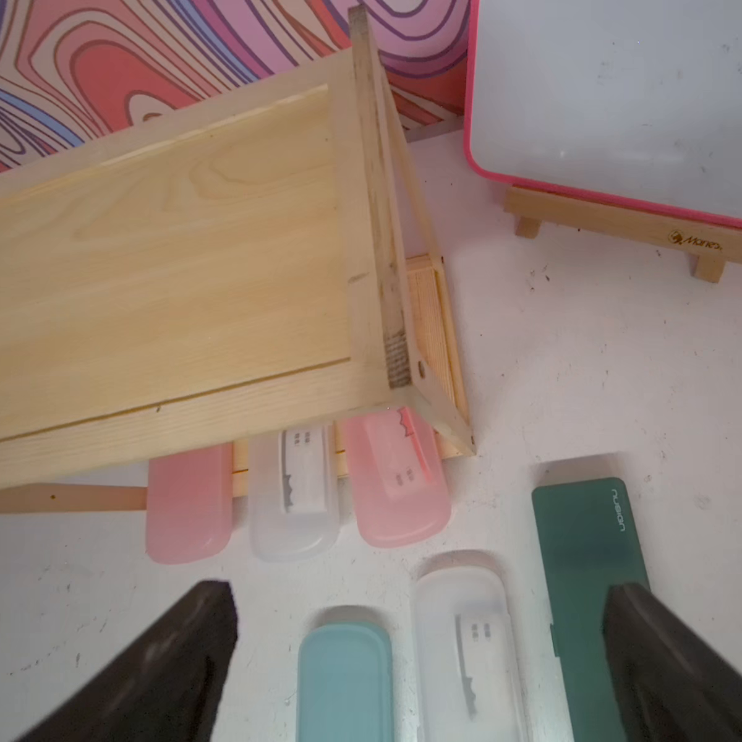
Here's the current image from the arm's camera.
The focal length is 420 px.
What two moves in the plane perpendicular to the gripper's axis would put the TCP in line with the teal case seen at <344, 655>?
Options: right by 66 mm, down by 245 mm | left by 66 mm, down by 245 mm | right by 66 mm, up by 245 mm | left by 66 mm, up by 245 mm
left by 66 mm, down by 245 mm
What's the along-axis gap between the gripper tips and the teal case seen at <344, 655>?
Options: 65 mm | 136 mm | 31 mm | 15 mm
136 mm
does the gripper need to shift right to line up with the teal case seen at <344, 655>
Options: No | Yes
No
